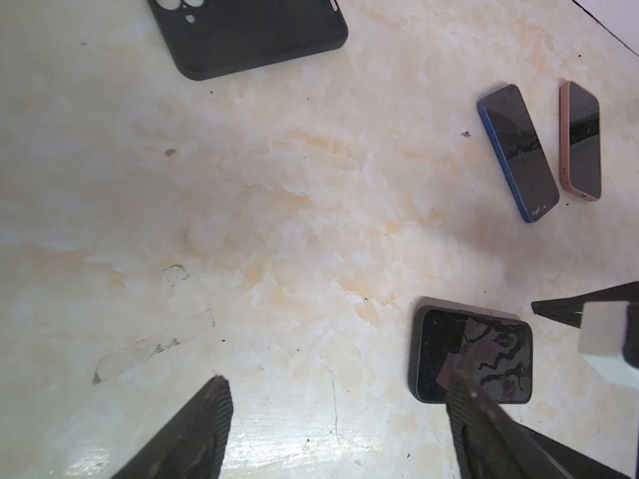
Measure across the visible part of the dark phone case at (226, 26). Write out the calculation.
Physical size ≈ 15.2 cm
Edges: (158, 26), (346, 26)
Apparent size = 346 - 158 = 188 px
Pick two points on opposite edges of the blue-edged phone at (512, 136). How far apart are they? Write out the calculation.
Physical size ≈ 14.4 cm
Edges: (495, 91), (543, 214)
Apparent size = √((543 - 495)² + (214 - 91)²) = 132 px
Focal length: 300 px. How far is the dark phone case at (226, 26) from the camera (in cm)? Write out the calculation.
Depth = focal length × physical size / apparent size = 300 × 15.2 / 188 = 24.3 cm
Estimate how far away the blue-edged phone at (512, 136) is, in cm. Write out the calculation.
Depth = focal length × physical size / apparent size = 300 × 14.4 / 132 = 32.7 cm
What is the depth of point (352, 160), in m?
0.260
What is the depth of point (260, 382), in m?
0.205
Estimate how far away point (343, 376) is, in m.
0.230
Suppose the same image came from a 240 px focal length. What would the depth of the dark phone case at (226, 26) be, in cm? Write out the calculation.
Depth = focal length × physical size / apparent size = 240 × 15.2 / 188 = 19.4 cm
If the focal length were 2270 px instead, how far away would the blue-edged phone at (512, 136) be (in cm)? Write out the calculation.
Depth = focal length × physical size / apparent size = 2270 × 14.4 / 132 = 247.6 cm
